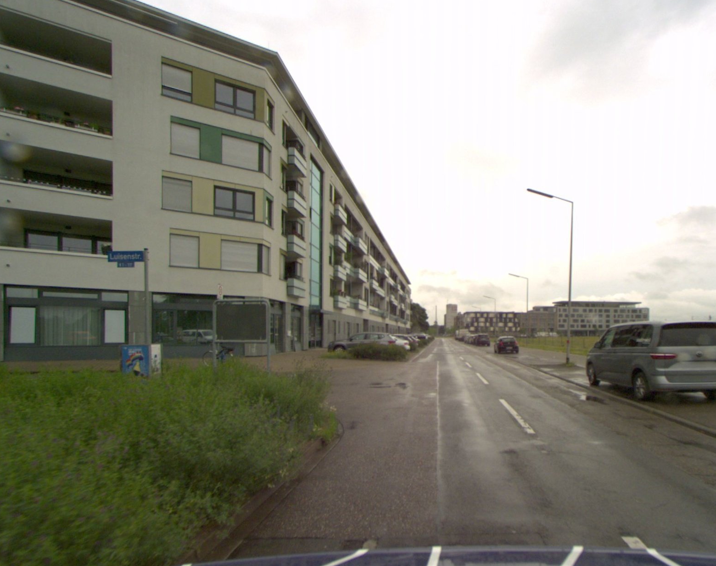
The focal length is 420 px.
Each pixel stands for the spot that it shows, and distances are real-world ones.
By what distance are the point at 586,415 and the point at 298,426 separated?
5.84 m

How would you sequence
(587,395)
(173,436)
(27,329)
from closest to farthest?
(173,436)
(587,395)
(27,329)

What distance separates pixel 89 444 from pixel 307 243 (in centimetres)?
2896

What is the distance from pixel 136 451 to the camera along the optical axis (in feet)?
11.9

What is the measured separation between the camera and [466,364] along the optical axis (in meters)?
19.9

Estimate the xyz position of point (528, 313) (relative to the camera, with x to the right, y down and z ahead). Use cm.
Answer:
(2067, 348, 4762)

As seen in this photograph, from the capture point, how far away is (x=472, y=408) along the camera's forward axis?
8.44 meters

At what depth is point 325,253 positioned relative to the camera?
37.0m

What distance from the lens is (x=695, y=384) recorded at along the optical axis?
7573mm

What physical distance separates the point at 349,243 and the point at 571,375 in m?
35.5

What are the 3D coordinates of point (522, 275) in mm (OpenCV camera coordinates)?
(19993, -996, 48335)

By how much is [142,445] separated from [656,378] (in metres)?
9.36

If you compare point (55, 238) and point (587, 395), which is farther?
point (55, 238)

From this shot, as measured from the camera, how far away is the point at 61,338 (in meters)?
21.6

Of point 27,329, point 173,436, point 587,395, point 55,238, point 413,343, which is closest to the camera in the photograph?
point 173,436

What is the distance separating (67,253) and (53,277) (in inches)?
45.7

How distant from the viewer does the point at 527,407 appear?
8.42 meters

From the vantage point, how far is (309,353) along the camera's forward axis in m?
28.3

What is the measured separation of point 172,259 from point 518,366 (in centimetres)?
1817

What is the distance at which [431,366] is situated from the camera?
2001 centimetres

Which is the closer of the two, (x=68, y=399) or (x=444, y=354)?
(x=68, y=399)

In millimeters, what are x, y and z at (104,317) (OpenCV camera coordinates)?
(-11538, 1805, 22313)

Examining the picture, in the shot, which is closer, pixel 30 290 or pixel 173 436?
pixel 173 436
